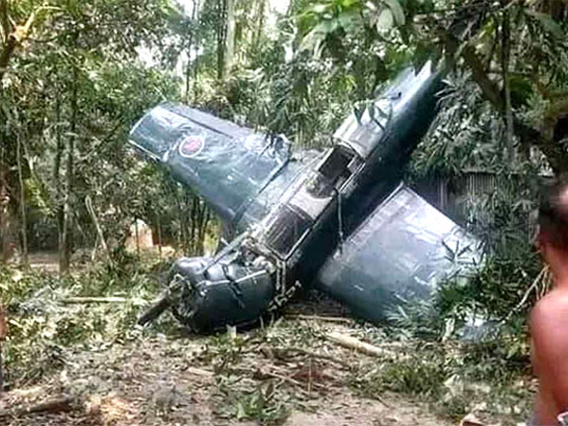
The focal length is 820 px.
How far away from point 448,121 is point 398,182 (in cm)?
251

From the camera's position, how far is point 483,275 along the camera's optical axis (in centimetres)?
610

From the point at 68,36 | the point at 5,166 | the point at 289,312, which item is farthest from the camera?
the point at 5,166

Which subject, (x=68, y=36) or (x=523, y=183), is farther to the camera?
(x=68, y=36)

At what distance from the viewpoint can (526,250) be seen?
5.88m

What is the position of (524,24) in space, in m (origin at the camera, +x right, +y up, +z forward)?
(1.06, 0.83, 3.58)

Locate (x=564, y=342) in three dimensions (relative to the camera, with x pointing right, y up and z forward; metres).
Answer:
(0.62, -0.29, 1.81)

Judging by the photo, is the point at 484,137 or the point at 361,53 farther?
the point at 484,137

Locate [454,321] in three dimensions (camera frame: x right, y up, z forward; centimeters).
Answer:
(135, -86, 645)

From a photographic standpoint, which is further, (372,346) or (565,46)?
(372,346)

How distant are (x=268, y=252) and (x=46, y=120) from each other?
6.67 meters

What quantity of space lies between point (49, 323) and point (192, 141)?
3.76 metres

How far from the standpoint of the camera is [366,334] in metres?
7.74

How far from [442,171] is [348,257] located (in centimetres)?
171

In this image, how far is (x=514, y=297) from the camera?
19.7 feet

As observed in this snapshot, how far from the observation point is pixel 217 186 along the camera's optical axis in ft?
33.2

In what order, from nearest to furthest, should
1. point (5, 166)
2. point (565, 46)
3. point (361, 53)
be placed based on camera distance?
point (361, 53) < point (565, 46) < point (5, 166)

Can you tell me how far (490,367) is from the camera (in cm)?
571

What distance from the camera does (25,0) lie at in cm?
899

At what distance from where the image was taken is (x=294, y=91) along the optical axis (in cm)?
427

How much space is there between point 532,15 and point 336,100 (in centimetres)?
535

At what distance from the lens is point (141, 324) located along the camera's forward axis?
8.22 m

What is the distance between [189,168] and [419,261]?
3.66 metres
